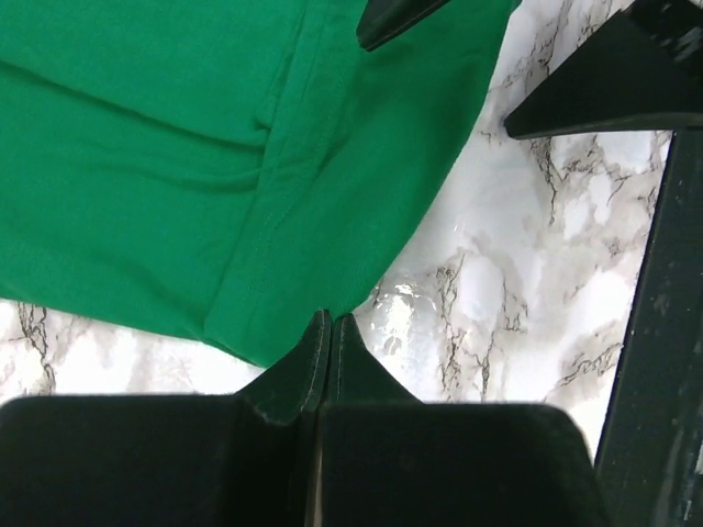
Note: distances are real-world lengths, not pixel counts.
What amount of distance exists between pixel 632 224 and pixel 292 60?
0.668 ft

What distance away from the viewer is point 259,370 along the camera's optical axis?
0.217 m

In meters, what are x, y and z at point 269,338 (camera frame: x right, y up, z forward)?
(-0.039, -0.033, 0.200)

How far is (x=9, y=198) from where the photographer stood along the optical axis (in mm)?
188

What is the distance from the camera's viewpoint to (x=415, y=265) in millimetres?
225

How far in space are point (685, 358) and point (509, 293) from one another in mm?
120

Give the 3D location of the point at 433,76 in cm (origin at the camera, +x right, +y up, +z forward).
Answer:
(3.8, 9.2, 20.3)

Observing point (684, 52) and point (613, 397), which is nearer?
point (684, 52)

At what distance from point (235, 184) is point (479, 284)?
13.5 cm

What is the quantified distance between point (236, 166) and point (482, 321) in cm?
14.9

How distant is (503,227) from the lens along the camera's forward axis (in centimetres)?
23.0

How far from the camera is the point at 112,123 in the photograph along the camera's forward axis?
0.631 ft

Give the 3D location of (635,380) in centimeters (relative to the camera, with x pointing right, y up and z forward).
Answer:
(16.4, -6.5, 24.8)

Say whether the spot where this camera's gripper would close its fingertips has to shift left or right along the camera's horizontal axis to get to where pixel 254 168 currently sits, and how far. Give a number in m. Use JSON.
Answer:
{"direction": "left", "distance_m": 0.040}

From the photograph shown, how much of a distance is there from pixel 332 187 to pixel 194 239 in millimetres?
69

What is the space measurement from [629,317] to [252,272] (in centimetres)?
21.3

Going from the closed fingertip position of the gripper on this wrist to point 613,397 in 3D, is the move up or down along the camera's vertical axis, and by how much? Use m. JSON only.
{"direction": "down", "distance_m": 0.056}

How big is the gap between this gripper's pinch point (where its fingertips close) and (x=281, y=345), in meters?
0.060

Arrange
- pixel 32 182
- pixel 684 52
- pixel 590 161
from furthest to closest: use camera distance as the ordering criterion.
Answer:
pixel 590 161, pixel 32 182, pixel 684 52

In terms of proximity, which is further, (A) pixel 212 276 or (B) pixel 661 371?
(B) pixel 661 371

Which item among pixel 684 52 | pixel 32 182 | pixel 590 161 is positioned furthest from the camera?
pixel 590 161

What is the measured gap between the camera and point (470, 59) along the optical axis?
204 mm

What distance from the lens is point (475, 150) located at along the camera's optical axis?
0.739 feet

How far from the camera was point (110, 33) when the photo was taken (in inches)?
7.39

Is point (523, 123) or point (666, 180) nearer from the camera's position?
point (523, 123)

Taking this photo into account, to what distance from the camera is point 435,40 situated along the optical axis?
0.204 meters

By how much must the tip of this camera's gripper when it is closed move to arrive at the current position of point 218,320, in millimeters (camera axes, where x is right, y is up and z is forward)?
(-57, -5, 51)
